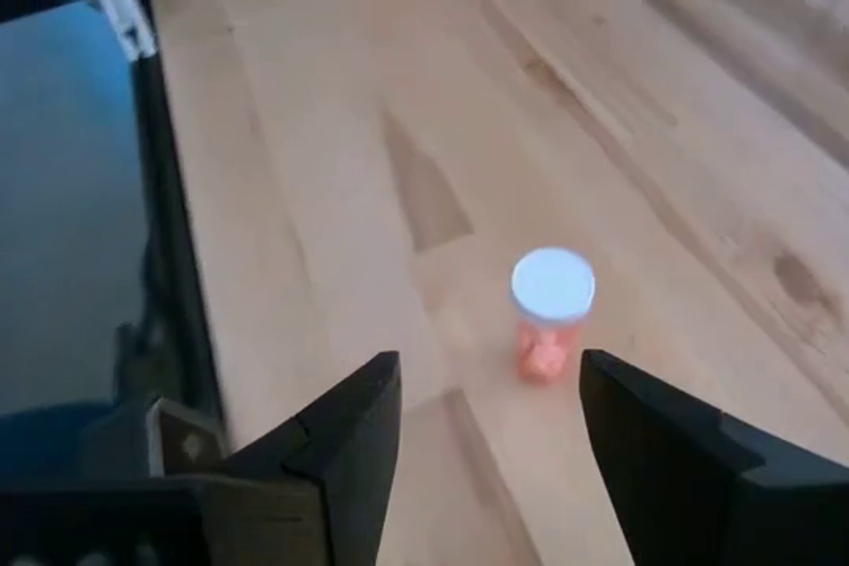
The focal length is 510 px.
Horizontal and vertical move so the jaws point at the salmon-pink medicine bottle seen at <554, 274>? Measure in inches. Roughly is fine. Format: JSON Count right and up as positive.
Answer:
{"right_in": 1, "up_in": 0}
